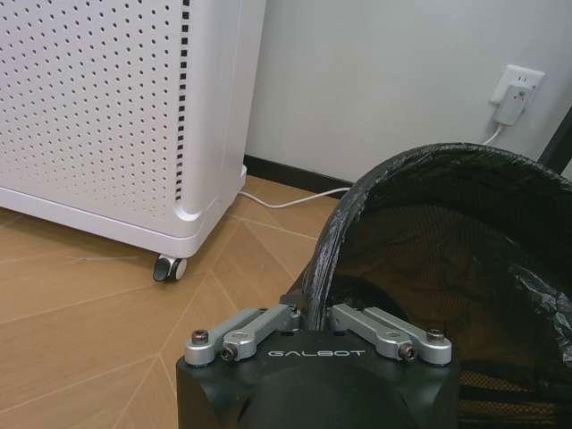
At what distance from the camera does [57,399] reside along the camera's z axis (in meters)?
0.429

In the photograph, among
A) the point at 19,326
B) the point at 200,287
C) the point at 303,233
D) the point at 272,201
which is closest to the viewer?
the point at 19,326

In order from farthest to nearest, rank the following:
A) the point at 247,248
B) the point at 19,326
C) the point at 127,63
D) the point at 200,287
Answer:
the point at 247,248
the point at 200,287
the point at 19,326
the point at 127,63

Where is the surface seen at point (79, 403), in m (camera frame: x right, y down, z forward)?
(-0.256, 0.228, 0.430)

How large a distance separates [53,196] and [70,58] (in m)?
0.240

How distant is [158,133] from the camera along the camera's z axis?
492 millimetres

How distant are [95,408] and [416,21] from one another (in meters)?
0.929

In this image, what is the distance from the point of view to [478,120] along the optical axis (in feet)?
2.813

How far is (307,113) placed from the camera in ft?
3.048

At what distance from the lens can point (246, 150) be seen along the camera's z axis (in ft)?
3.342

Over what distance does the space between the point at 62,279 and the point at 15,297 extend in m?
0.066

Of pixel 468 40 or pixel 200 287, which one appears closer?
pixel 200 287

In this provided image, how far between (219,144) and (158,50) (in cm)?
17.8

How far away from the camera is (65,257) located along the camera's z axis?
24.78 inches

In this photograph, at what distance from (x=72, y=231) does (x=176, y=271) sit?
0.253 meters

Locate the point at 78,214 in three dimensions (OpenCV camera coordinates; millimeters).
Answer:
(-358, -8, 596)

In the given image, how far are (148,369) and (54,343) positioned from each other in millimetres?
139

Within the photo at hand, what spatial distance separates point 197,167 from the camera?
20.95 inches

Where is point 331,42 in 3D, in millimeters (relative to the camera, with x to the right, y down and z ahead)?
(103, -422, 838)

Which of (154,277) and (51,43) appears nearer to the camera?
(51,43)

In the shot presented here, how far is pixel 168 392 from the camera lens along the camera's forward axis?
0.461 meters

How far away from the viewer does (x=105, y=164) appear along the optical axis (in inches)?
21.03

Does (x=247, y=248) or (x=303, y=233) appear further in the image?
(x=303, y=233)
